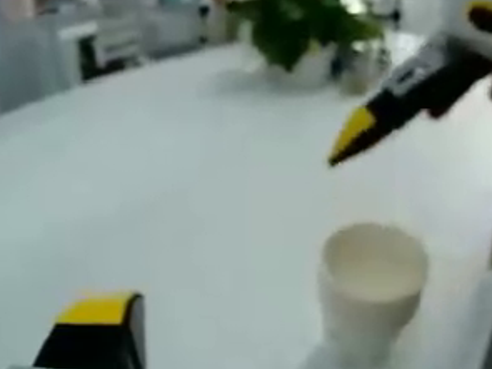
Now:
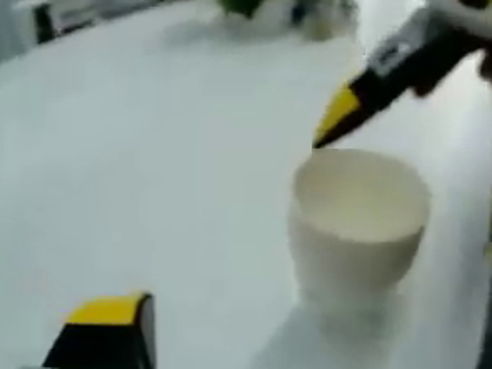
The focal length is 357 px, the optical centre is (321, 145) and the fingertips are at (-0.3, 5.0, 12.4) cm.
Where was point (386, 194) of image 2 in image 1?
[395, 262]
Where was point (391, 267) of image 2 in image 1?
[396, 319]
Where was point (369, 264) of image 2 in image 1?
[378, 317]
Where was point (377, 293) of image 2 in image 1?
[385, 338]
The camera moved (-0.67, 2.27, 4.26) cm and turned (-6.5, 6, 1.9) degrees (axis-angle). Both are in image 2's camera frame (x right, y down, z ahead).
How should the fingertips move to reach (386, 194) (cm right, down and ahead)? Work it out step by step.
In image 1: (395, 262)
Lens distortion: too large to triangulate
Depth by eye ≈ 18.3 cm
Right of the camera = (x − centre x) × depth ÷ focal length = (386 − 321) × 18.3 ÷ 357 = 3.3 cm
Down from the camera = (y − centre y) × depth ÷ focal length = (194 − 145) × 18.3 ÷ 357 = 2.5 cm
Offset = (right, down, depth) − fingertips = (3.3, 2.5, 18.3) − (-0.3, 5.0, 12.4) = (3.6, -2.5, 5.9) cm
Between the fingers? no
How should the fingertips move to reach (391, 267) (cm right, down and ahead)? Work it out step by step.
In image 1: (396, 319)
Lens distortion: too large to triangulate
Depth by eye ≈ 16.4 cm
Right of the camera ≈ 3.4 cm
Down from the camera ≈ 6.0 cm
Offset = (right, down, depth) − fingertips = (3.4, 6.0, 16.4) − (-0.3, 5.0, 12.4) = (3.7, 1.0, 4.0) cm
Between the fingers? no
